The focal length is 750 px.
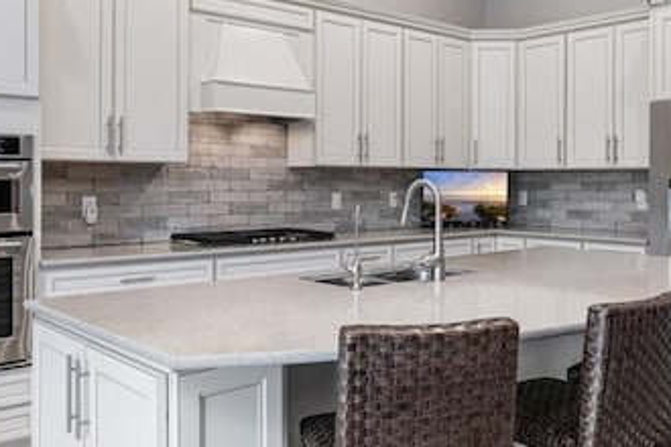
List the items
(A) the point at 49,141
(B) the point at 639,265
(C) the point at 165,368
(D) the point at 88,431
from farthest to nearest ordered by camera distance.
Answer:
1. (A) the point at 49,141
2. (B) the point at 639,265
3. (D) the point at 88,431
4. (C) the point at 165,368

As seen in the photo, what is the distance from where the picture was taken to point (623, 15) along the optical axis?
16.1 feet

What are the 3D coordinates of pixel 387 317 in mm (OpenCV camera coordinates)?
(145, 255, 2057)

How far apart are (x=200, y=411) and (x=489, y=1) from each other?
215 inches

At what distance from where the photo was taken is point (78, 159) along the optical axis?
388cm

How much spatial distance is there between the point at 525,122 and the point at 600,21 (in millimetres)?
934

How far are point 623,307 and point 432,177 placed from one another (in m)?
4.06

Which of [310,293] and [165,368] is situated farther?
[310,293]

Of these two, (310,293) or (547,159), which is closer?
(310,293)

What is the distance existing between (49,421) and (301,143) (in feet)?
9.72

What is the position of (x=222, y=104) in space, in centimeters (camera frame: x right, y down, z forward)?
(-63, -68, 424)

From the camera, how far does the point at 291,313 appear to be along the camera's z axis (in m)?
2.12

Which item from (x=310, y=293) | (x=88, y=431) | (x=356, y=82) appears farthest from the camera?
(x=356, y=82)

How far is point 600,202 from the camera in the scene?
5.50 meters

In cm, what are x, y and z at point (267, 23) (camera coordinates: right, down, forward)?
(-42, -124, 459)

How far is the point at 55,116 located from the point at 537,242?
10.8 feet

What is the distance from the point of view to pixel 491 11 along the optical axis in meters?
6.39

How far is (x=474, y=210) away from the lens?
19.1 ft

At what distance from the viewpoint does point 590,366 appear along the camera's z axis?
5.89 feet

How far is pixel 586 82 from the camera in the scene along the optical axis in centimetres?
516

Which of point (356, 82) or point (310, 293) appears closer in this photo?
point (310, 293)

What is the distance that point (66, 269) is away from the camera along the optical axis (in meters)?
3.64

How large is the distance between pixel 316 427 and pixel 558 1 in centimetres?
486
